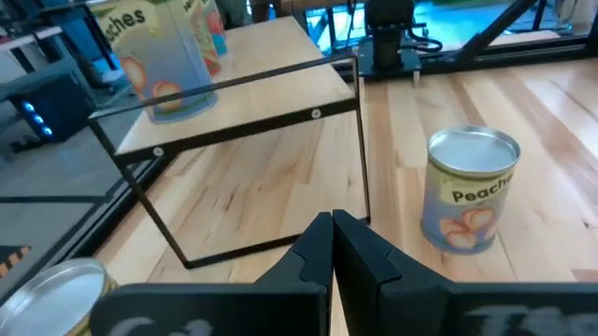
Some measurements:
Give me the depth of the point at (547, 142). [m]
0.378m

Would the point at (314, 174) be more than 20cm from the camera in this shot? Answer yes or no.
yes

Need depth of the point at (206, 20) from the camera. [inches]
14.5in

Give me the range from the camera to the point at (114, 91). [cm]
341.1cm

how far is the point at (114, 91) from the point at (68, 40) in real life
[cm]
65.7cm

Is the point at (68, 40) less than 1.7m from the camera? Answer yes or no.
no

